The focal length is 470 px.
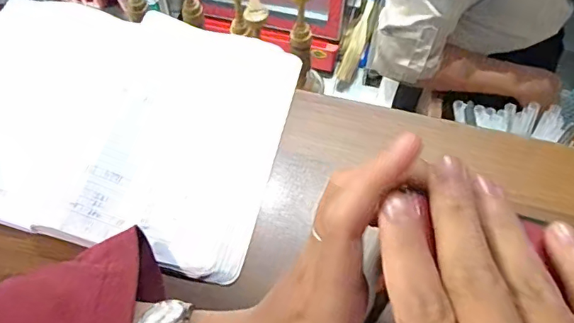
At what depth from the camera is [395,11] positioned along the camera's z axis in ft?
2.24

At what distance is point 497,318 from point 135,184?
31.2 cm

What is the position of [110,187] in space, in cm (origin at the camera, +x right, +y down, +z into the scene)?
(-14.8, 2.1, 38.5)

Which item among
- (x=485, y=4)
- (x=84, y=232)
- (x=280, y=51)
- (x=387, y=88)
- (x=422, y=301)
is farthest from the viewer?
(x=387, y=88)

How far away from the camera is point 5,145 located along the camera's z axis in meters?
0.42

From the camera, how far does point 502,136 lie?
441mm

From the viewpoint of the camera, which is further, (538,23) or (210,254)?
(538,23)

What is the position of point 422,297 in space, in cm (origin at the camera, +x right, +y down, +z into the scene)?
(4.1, 4.1, 15.3)

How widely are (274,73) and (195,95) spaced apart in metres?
0.08

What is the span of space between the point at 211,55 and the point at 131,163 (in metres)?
0.14

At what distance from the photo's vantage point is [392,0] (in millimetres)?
682

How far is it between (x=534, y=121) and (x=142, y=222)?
49.8cm

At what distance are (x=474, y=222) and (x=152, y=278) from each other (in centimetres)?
25.6

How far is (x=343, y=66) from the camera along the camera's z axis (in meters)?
1.92

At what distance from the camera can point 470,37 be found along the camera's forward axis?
747mm

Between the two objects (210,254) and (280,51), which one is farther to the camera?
(280,51)

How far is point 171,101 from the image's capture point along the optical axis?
0.44 metres

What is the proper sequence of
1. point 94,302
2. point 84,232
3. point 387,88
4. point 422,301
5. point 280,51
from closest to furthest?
point 422,301, point 94,302, point 84,232, point 280,51, point 387,88

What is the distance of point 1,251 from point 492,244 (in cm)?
39.0

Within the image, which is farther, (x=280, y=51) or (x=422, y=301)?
(x=280, y=51)

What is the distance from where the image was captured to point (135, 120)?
42.1cm

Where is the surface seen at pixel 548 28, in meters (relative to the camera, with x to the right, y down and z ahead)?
(0.406, -0.211, 0.773)

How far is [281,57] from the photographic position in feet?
1.57
